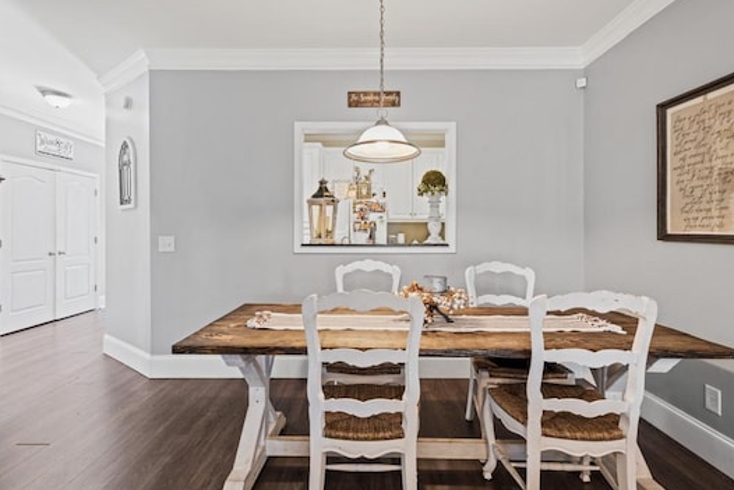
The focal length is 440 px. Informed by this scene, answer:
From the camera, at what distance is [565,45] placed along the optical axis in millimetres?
3325

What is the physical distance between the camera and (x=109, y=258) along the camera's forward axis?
12.8 ft

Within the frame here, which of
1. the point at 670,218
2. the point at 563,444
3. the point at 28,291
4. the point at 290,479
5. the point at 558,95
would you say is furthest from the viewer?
the point at 28,291

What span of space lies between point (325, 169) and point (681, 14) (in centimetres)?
303

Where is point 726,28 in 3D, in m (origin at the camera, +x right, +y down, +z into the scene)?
(1.75, -1.06, 2.12)

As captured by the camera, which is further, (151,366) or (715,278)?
(151,366)

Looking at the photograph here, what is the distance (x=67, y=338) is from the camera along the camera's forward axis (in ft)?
15.6

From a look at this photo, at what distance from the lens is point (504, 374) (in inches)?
87.9

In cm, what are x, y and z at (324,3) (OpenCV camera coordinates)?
(-27, -152, 272)

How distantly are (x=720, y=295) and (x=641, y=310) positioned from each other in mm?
1008

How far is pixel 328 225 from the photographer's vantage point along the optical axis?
3.51m

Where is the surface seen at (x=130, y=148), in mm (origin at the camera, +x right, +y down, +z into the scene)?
(-1954, -797, 3609)

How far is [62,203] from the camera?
5695mm

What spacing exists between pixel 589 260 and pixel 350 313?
208cm

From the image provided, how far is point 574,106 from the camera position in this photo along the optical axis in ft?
11.3

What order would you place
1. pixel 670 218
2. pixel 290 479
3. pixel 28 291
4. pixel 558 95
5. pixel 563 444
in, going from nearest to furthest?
pixel 563 444, pixel 290 479, pixel 670 218, pixel 558 95, pixel 28 291

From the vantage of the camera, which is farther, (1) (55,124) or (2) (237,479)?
(1) (55,124)

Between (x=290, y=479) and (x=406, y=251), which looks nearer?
(x=290, y=479)

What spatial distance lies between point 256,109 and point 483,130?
5.95 ft

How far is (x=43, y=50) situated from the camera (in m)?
3.47

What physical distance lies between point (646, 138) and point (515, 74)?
1.14 metres

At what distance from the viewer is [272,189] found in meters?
3.48

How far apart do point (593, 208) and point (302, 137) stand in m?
2.32
